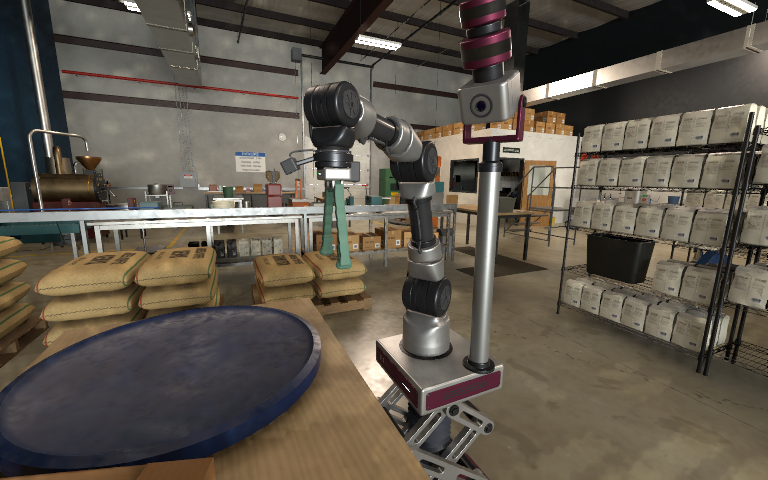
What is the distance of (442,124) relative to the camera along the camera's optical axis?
15080 mm

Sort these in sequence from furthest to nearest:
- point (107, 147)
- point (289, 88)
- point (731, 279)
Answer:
point (289, 88) > point (107, 147) > point (731, 279)

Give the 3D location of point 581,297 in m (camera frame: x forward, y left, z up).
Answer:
(3.419, -2.047, -0.596)

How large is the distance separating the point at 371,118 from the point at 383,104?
46.637 feet

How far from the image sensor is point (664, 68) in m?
6.19

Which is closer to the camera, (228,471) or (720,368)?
(228,471)

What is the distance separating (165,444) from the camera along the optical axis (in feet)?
1.90

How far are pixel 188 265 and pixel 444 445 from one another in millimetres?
2506

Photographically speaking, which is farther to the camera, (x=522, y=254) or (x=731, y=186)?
(x=522, y=254)

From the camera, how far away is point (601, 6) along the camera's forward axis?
30.398ft

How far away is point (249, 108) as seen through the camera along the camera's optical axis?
38.109ft

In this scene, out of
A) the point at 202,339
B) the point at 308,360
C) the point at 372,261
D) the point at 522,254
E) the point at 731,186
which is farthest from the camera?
the point at 522,254

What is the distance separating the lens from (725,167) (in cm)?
235.7

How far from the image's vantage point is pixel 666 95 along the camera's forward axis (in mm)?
9072

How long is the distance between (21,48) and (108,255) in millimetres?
9055

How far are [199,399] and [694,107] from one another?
12124 mm

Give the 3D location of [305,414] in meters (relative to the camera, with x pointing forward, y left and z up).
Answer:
(0.727, 0.173, -0.385)

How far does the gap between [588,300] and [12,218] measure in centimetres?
595.1

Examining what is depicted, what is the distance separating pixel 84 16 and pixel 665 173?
558.31 inches

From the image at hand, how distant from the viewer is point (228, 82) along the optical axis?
11.29 meters

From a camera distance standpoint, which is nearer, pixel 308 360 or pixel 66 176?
pixel 308 360

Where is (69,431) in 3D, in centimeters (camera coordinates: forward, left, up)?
(62.2, 59.3, -36.1)

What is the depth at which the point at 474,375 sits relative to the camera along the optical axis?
2.962ft
